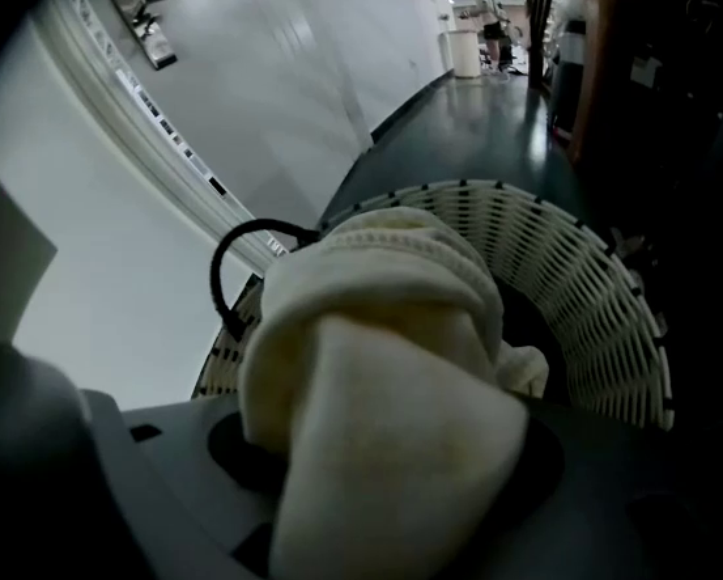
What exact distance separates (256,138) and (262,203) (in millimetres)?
229

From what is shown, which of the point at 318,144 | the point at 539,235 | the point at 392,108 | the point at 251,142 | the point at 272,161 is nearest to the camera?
the point at 539,235

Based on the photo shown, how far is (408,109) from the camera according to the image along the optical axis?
4.509 feet

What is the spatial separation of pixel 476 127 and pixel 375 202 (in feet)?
4.55

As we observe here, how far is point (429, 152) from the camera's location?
2.994ft

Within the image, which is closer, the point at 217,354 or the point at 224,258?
the point at 217,354

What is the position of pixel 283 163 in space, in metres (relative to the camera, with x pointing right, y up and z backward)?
(-0.305, 0.477, -0.654)

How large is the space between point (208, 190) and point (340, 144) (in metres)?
0.73

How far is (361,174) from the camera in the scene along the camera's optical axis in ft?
3.27

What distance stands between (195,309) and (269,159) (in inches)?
23.70

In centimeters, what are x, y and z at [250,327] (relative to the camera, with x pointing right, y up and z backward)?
(-11.6, -3.9, -19.2)

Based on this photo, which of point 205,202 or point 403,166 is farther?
point 403,166

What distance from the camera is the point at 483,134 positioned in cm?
87.0

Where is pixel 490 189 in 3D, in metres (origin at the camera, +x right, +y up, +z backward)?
(0.134, 0.106, -0.168)

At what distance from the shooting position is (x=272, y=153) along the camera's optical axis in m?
0.60

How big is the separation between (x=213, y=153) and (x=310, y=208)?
45.3 cm

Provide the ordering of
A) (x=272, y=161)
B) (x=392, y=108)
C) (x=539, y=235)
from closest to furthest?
(x=539, y=235) → (x=272, y=161) → (x=392, y=108)

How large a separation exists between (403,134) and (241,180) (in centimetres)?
114.1

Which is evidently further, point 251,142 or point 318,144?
point 318,144

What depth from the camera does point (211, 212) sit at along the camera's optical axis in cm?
56.8

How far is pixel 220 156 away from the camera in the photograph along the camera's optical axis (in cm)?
44.9

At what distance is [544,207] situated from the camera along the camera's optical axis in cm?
13.5

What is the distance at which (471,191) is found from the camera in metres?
0.18
